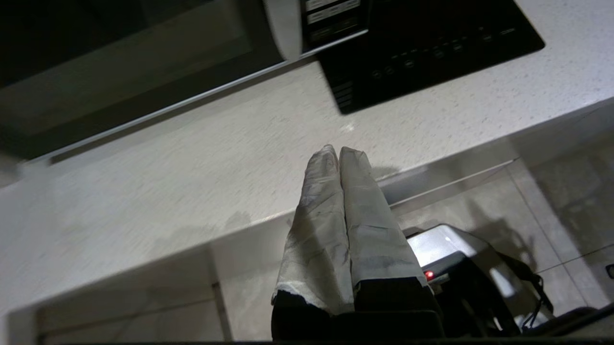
**Is pixel <126, 218> less than 100 centimetres out from the lens?**
Yes.

**Depth to pixel <493, 207>, please. [cm] Round it. Just the number.**
113

**How far off is pixel <300, 84> from whoever took this picture (cm)? Round it. Just the number.**
45

**What's the depth of pixel <222, 304> in this frame (cm)? Round it. Just the number.**
107

**Depth reading at pixel <517, 134> (cm)? Round it. Just the number.**
40

